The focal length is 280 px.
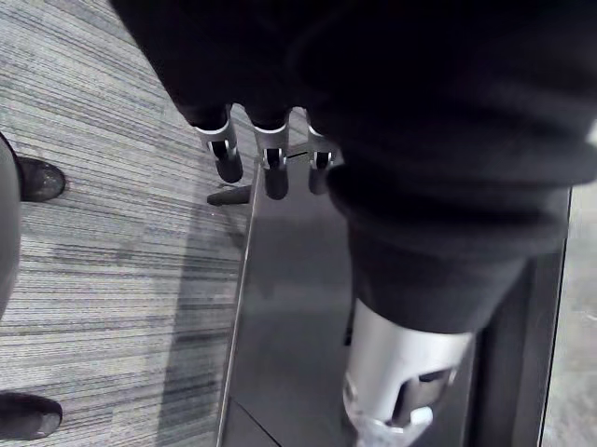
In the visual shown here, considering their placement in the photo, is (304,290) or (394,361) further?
(304,290)

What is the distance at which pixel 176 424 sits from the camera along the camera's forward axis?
624 mm

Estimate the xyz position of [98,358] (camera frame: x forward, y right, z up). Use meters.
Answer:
(0.526, -0.390, -0.234)

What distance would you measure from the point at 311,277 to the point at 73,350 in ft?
1.546

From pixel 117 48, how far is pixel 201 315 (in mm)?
563

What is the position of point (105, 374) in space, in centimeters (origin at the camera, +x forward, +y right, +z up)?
(53.4, -38.2, -26.8)

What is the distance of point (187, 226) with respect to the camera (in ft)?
2.031

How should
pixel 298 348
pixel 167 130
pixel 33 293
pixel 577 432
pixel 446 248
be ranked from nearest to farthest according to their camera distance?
pixel 446 248
pixel 577 432
pixel 298 348
pixel 33 293
pixel 167 130

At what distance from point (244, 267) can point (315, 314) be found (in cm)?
19.5

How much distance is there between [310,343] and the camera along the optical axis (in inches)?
13.79

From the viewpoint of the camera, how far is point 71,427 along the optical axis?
50.1 centimetres

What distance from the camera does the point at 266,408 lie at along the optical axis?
15.50 inches

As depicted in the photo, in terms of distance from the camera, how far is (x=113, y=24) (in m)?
0.523

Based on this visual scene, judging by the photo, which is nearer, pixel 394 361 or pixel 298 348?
pixel 394 361

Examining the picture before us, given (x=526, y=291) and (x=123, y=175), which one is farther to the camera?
(x=123, y=175)

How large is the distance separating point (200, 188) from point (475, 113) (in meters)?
0.649

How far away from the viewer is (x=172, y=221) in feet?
1.962

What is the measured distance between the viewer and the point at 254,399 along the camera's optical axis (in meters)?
0.418

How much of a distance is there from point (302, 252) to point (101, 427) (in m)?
0.537

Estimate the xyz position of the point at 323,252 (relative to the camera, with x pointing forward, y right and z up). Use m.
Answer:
(0.352, 0.020, -0.024)

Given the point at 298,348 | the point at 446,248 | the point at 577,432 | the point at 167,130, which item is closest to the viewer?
the point at 446,248

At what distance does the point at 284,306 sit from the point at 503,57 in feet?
1.240

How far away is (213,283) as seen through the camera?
0.661m
